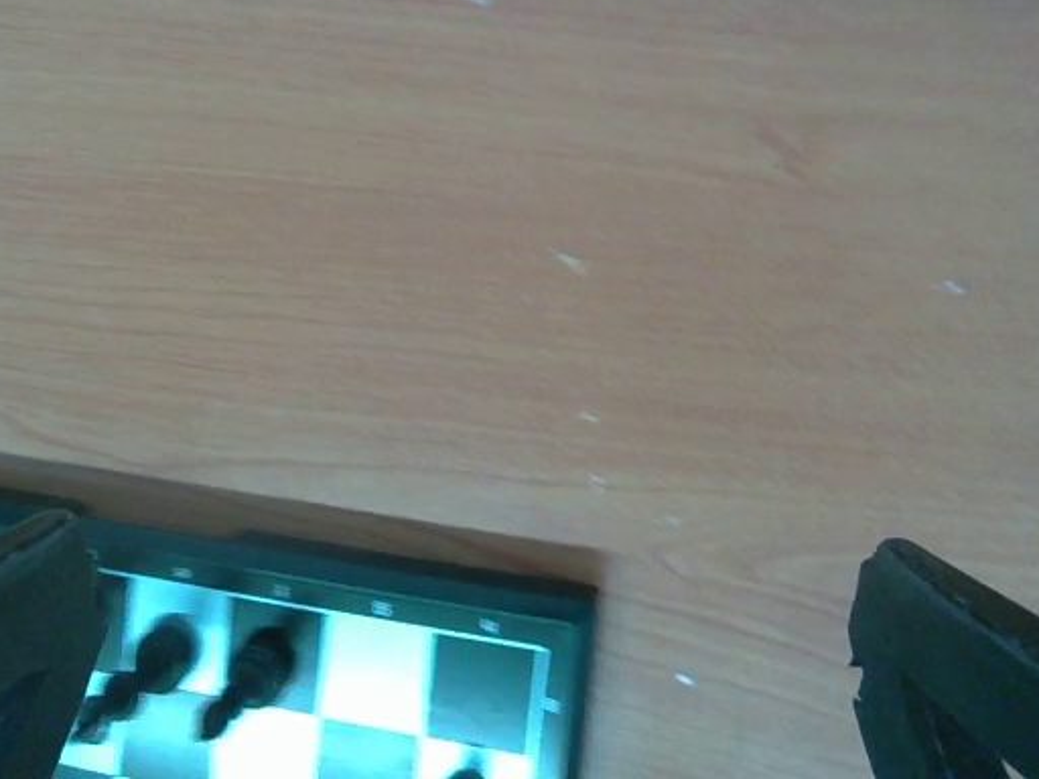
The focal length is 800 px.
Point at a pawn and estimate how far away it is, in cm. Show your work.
Position in the image: (260, 668)
Edge pixels: (229, 677), (274, 701)
Span in the image = √((274 - 229)² + (701 - 677)²) = 51 px
Real span ≈ 1.5 cm
Depth = focal length × real span / span in the image = 800 × 1.5 / 51 = 23.5 cm
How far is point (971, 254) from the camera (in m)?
0.219
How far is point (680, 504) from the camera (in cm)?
23.3
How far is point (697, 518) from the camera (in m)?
0.232
